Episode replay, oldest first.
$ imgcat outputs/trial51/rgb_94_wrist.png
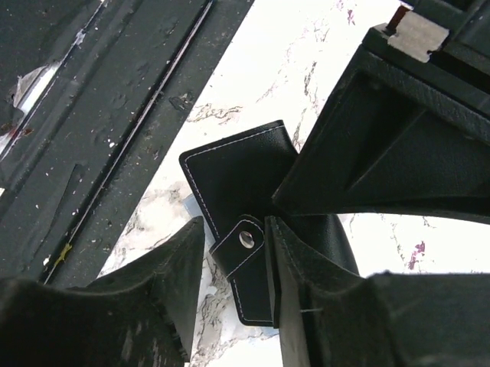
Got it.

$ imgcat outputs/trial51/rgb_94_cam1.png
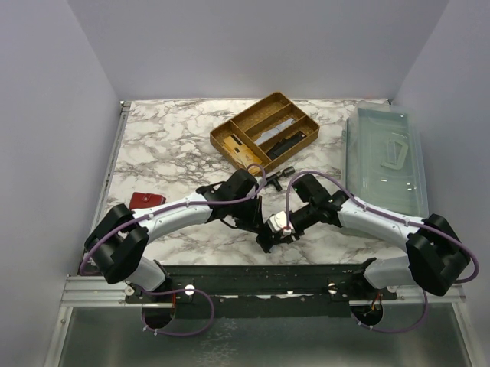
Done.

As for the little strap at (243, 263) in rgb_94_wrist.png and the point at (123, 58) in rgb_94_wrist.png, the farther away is the point at (123, 58) in rgb_94_wrist.png.
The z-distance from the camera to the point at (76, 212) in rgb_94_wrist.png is 203 mm.
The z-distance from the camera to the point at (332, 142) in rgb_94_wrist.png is 110 mm.
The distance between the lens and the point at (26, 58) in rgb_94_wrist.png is 205 mm.
